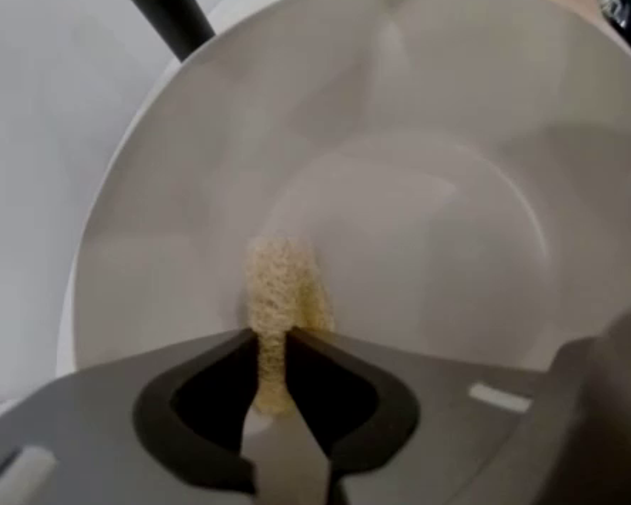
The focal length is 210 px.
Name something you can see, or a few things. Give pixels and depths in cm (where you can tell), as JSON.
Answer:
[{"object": "pale round pan", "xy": [454, 105]}, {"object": "small yellow sponge", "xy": [274, 285], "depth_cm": 10.5}]

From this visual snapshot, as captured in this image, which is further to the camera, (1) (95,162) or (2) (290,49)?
(1) (95,162)

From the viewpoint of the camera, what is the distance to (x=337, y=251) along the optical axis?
126mm

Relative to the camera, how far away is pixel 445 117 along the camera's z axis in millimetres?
117

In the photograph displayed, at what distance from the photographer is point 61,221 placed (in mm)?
104

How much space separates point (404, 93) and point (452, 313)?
13.2 cm

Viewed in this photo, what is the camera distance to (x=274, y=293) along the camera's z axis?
10.4 cm

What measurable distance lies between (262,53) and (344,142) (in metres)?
0.076

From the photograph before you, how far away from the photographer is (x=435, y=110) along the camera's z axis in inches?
4.61

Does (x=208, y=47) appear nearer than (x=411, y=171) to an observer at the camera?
Yes

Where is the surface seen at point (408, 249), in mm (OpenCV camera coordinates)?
(52, -1, 120)

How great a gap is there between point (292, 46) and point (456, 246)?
149mm

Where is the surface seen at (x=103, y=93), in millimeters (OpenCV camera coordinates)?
(-187, -146, 102)

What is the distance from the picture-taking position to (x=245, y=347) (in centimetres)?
8.6

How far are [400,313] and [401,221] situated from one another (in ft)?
0.166

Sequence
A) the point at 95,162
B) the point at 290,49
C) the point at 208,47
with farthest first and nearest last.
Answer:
1. the point at 95,162
2. the point at 290,49
3. the point at 208,47

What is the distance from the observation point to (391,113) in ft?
0.405

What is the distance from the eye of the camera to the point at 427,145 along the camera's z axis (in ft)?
0.406
